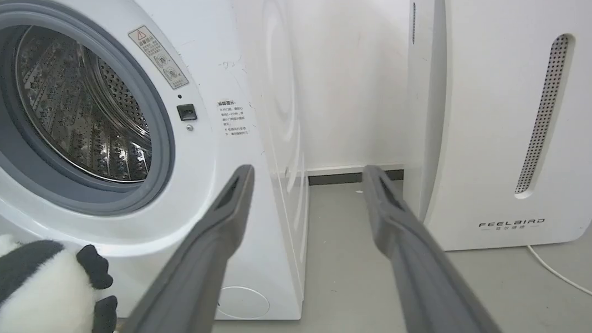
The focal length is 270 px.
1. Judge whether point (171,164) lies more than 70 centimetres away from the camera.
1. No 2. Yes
1.
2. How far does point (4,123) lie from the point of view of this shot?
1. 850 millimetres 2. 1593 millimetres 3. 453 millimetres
3.
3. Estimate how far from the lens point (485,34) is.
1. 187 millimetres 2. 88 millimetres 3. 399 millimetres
3.
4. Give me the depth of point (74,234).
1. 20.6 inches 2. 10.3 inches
1.
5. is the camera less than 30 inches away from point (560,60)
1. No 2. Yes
2.
